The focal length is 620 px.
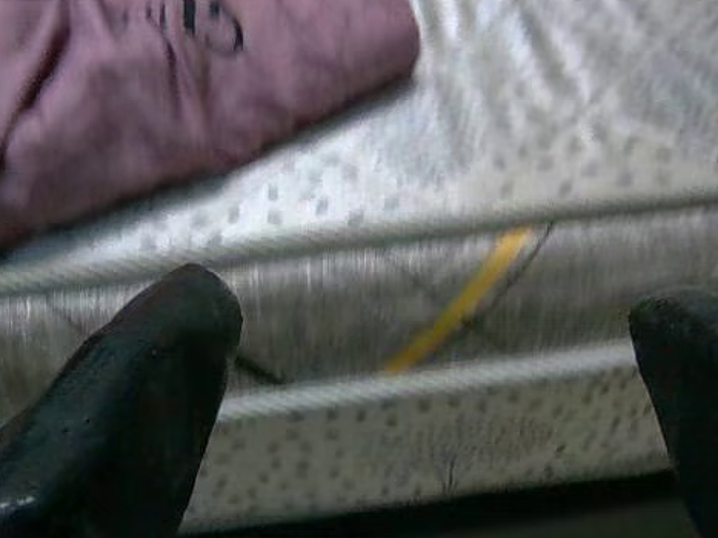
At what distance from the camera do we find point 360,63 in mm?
320

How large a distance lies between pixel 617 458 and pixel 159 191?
1.014ft

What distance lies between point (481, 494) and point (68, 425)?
38.0 centimetres

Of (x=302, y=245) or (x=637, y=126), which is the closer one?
(x=302, y=245)

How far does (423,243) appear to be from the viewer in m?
0.272

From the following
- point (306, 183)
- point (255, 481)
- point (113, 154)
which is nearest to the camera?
point (113, 154)

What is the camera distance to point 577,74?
1.161 ft

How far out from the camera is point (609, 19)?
1.297 feet

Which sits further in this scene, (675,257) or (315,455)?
(315,455)

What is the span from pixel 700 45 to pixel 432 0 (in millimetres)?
175

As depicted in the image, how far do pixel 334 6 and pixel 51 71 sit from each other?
139 millimetres

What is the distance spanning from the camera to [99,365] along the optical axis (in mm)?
70

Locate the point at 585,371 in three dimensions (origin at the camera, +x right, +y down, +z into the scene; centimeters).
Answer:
(10.9, 4.9, 29.6)

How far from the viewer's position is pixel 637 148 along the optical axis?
0.305 metres

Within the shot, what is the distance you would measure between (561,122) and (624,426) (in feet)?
0.569

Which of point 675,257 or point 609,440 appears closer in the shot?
point 675,257

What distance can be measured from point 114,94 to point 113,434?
235 mm

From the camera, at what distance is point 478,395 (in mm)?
301

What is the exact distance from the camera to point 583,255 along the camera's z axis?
27.2cm

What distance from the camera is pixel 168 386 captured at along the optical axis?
2.97 inches

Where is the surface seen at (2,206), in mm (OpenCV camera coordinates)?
(-143, -25, 257)

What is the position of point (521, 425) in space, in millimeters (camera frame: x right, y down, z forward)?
(87, 83, 330)

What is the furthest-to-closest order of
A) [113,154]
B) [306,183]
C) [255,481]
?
[255,481] → [306,183] → [113,154]
